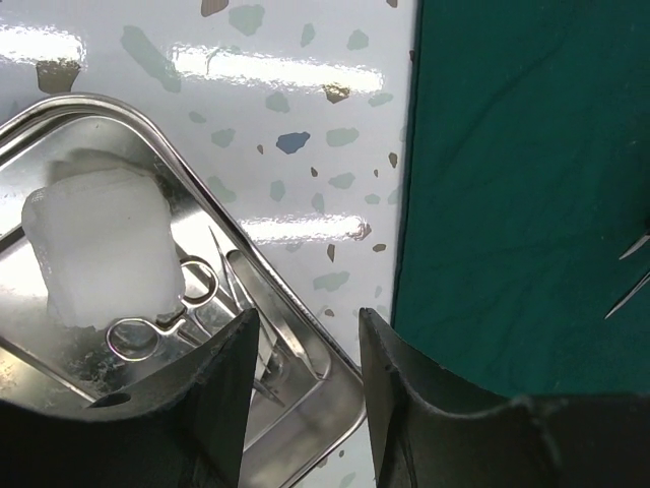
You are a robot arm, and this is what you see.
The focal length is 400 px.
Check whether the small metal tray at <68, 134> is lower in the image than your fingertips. no
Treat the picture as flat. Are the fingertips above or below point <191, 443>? above
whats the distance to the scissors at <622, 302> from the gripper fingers 436 millimetres
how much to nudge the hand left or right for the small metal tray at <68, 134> left: 108 millimetres
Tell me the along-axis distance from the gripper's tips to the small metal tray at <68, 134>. 73 millimetres
